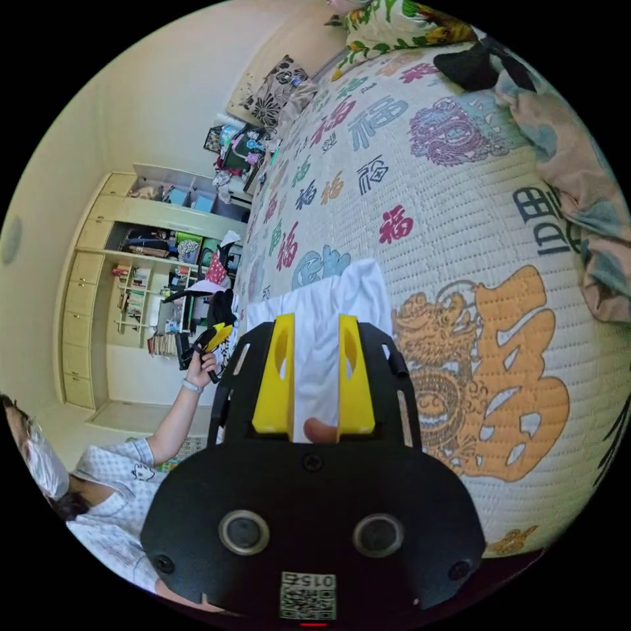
> Say which is more distant from the camera: the spot at pixel column 263, row 204 or the spot at pixel column 423, row 390.
the spot at pixel column 263, row 204
> I'd like the distance from the camera to the spot at pixel column 309, row 317.
about 30.6 centimeters
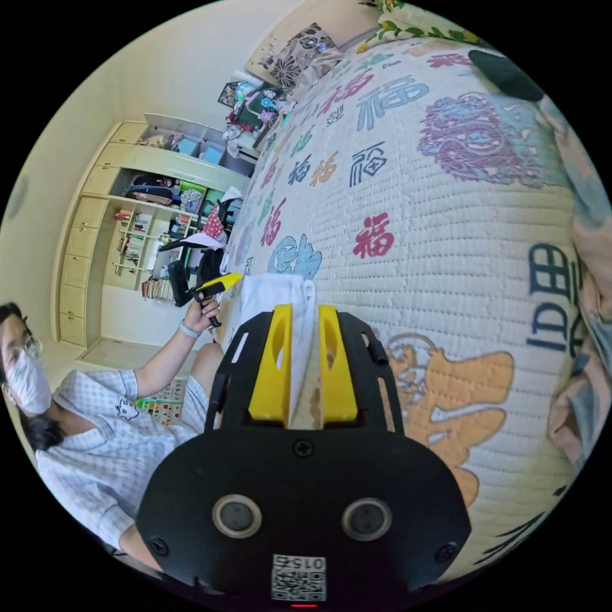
> Say which is more distant from the camera: the spot at pixel column 262, row 271 or the spot at pixel column 340, row 221.
the spot at pixel column 262, row 271
> I'd like the distance from the camera to the spot at pixel column 458, row 352.
about 9.0 centimeters
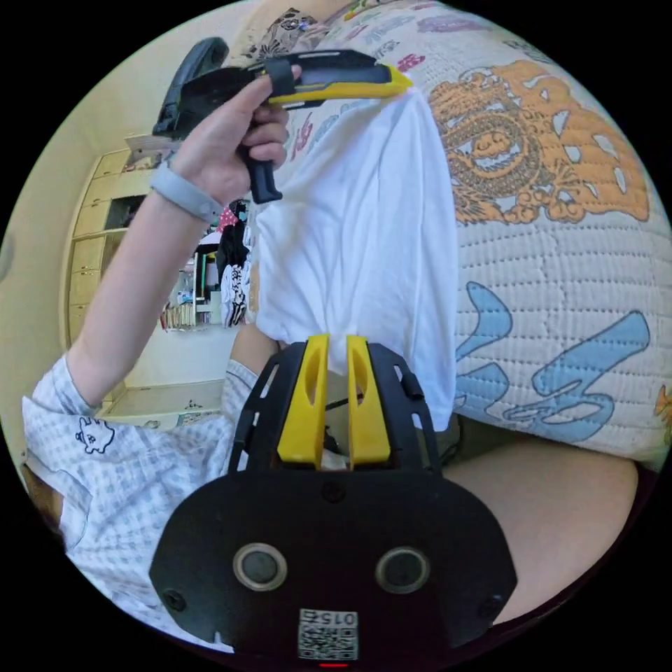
> Say which is more distant from the camera: the spot at pixel column 439, row 222 or the spot at pixel column 374, row 432.
the spot at pixel column 439, row 222
> I'd like the distance from the camera to the spot at pixel column 211, row 242.
about 114.3 centimeters
